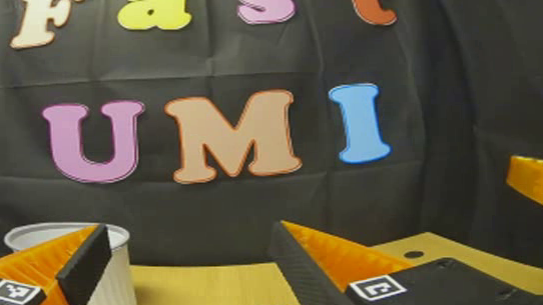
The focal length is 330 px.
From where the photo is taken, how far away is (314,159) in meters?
0.780

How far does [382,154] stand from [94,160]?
28.77 inches

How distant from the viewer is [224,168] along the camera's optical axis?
73.1 cm

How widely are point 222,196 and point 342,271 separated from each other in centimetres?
63.9

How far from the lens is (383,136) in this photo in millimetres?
827

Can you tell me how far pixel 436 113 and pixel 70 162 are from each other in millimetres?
1014

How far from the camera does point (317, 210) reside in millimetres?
783

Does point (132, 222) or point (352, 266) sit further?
point (132, 222)

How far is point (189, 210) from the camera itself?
0.711 metres

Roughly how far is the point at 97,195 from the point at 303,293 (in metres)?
0.693

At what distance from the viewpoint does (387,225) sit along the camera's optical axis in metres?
0.832

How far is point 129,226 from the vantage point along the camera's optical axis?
26.79 inches

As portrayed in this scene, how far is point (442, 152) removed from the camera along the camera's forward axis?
86.7 cm

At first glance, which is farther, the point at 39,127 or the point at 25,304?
the point at 39,127

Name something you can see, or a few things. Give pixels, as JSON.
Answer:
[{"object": "white ribbed bin", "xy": [107, 284]}]

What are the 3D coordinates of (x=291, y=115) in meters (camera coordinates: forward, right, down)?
(0.767, 0.049, -0.100)

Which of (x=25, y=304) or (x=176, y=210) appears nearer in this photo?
(x=25, y=304)

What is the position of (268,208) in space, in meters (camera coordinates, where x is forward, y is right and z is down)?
(0.750, -0.001, 0.152)
